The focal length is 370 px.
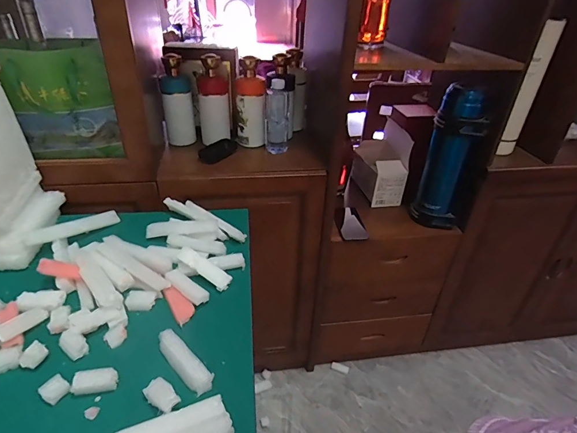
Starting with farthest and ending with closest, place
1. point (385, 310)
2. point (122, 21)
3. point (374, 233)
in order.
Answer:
point (385, 310), point (374, 233), point (122, 21)

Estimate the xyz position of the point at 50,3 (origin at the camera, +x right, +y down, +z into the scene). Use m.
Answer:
(-0.735, -0.658, 1.123)

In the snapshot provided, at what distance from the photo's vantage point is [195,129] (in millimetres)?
964

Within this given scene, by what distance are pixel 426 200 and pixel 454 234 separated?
12.8 centimetres

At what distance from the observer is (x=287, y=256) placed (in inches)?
39.87

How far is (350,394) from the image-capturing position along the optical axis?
1205 mm

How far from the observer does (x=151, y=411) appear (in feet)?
1.455

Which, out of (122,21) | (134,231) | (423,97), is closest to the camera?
(122,21)

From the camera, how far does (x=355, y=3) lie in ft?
2.205

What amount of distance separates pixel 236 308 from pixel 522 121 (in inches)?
34.14

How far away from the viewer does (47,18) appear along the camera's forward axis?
1.141 meters

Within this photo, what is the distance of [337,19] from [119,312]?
740 millimetres

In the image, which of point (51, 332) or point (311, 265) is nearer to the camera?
point (51, 332)

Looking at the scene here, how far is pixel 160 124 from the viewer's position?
0.928 metres

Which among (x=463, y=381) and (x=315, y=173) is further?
(x=463, y=381)

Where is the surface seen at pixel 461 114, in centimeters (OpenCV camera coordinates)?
(41.7, -24.7, 89.1)

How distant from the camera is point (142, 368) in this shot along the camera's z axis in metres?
0.494

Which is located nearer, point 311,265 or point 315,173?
point 315,173

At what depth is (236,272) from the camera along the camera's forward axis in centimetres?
64.4

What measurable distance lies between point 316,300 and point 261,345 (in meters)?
0.259

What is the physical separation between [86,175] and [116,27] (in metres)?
0.308

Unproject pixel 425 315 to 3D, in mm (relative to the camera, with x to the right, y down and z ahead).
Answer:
(445, 323, 1197)

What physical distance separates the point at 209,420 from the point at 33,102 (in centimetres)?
71.9
